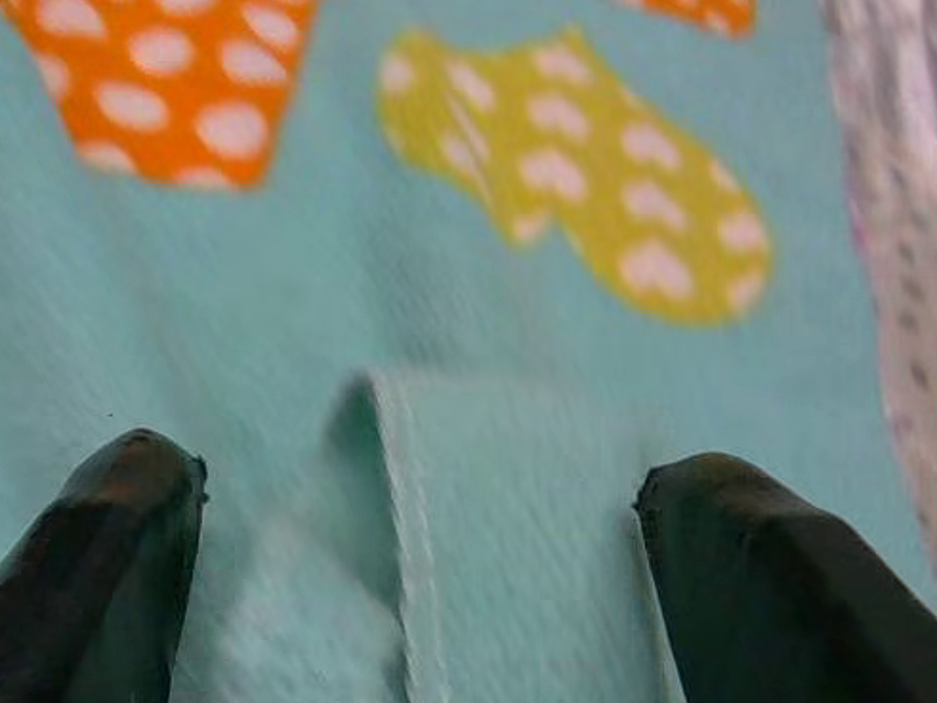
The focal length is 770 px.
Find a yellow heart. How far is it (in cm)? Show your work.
Pixel: (586, 169)
Edges: (414, 33), (755, 301)
Size in pixels = sqrt((755 - 414)^2 + (301 - 33)^2) = 434 px
Actual size: about 12.3 cm
Depth = focal length * actual size / size in pixels = 770 * 12.3 / 434 = 21.8 cm
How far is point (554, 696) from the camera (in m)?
0.087
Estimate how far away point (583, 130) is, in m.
0.218
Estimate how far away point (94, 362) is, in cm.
13.4
